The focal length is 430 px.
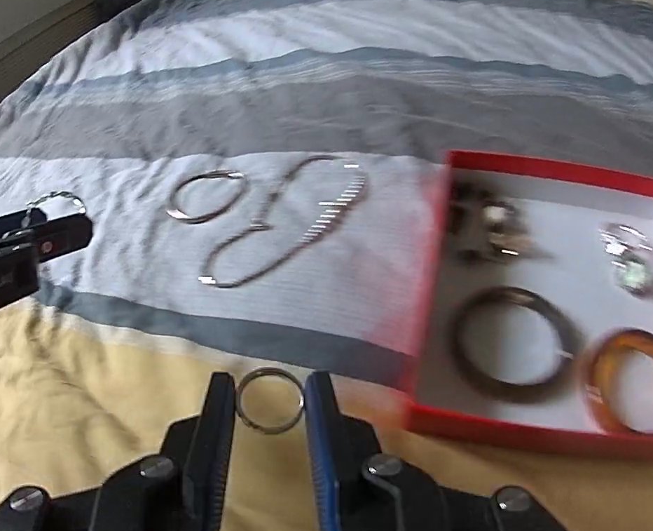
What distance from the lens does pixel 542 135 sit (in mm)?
369

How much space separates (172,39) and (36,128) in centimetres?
36.4

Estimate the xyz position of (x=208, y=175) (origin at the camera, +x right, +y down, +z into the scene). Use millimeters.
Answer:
(-110, -86, 388)

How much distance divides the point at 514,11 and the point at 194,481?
0.885 m

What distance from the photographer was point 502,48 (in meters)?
0.528

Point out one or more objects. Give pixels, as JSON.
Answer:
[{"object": "dark round bangle", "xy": [515, 337]}, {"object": "plain thin metal ring", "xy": [270, 398]}, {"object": "amber bangle", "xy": [632, 380]}]

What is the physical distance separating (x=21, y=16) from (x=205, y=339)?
1742 mm

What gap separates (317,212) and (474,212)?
0.122 metres

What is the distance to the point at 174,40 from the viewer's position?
76.2cm

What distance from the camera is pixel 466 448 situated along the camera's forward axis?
0.202m

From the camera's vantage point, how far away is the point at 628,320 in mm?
234

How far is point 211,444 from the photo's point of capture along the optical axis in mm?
86

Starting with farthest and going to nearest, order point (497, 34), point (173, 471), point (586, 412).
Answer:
point (497, 34)
point (586, 412)
point (173, 471)

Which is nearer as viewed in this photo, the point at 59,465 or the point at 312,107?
the point at 59,465

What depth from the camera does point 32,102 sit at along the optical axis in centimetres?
66.5

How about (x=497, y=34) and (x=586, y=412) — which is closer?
(x=586, y=412)

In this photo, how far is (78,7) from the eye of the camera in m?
1.417

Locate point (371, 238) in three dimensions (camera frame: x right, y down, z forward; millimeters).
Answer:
(32, -19, 306)
